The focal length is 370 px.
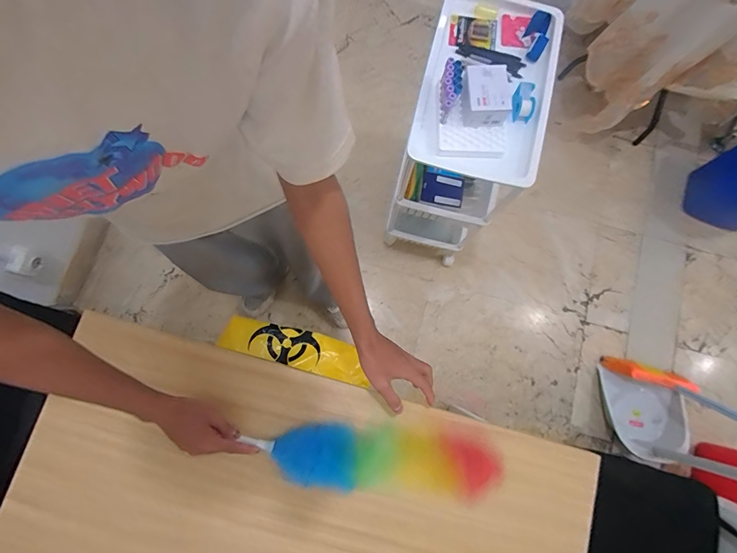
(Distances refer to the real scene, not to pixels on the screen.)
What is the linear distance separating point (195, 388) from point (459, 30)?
910 millimetres

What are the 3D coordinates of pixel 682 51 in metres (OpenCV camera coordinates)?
(0.870, -0.622, 1.025)

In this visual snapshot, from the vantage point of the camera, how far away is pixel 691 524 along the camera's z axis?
35.08 inches

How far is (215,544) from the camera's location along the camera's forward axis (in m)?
0.559

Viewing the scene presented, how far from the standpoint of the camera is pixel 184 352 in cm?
61.7

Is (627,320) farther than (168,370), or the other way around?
(627,320)

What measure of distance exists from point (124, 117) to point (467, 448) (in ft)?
1.871

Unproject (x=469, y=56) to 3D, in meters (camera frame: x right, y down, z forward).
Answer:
(0.225, -0.491, 0.825)

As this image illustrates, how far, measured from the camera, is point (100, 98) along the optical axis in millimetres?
226

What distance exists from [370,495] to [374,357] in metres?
0.238

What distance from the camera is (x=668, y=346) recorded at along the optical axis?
130.5cm

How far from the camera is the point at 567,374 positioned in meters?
1.298

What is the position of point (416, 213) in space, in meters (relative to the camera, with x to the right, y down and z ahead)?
(0.135, -0.179, 1.044)

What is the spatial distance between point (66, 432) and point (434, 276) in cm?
108.3

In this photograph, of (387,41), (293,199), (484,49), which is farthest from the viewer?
(387,41)

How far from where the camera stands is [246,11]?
18.9cm

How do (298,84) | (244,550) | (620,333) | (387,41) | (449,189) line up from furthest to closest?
(387,41) > (620,333) > (449,189) > (244,550) > (298,84)

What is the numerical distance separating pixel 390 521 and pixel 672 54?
4.534 ft

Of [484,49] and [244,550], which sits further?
[484,49]

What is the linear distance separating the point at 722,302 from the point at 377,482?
155.0 cm

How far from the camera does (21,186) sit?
257mm

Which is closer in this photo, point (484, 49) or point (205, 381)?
point (205, 381)

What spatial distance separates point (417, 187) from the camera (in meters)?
1.000
